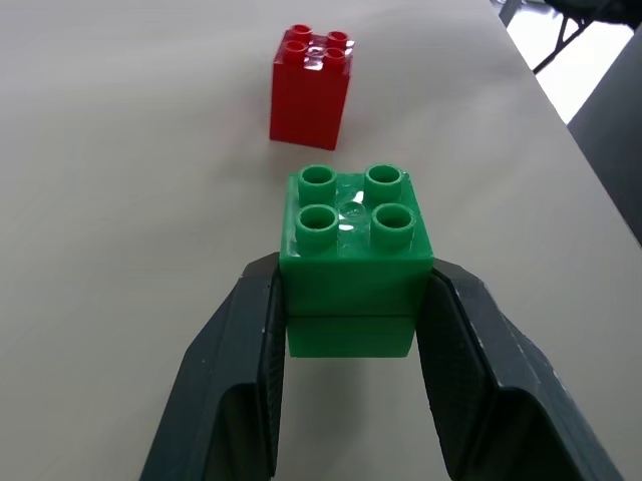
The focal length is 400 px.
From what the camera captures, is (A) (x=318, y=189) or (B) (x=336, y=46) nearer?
(A) (x=318, y=189)

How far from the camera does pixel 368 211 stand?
0.304 ft

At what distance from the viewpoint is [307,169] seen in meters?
0.098

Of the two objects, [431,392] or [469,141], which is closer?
[431,392]

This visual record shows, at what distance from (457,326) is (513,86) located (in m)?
0.222

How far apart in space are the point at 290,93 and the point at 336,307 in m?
0.110

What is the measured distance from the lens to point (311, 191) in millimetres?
94

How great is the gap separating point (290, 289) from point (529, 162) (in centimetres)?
15.6

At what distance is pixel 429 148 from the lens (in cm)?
18.9

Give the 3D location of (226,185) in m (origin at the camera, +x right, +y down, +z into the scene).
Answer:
(-0.039, -0.023, 0.163)

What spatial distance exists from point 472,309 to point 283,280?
39 millimetres

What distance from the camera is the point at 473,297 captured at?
73 millimetres

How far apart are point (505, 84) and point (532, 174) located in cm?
8.6

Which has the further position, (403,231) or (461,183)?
(461,183)

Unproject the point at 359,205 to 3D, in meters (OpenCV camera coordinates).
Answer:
(0.009, -0.009, 0.095)

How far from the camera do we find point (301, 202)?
96 millimetres

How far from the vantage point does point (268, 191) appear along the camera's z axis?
0.163 metres

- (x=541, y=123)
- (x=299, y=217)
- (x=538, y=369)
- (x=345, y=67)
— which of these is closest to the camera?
(x=538, y=369)

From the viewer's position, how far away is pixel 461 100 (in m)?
0.220

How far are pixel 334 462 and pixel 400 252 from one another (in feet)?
0.153

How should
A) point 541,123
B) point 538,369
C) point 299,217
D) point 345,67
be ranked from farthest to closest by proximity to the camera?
point 541,123 → point 345,67 → point 299,217 → point 538,369

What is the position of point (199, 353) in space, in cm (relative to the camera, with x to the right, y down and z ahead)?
(-2.0, 1.8, 6.5)

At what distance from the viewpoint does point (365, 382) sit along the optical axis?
94 millimetres
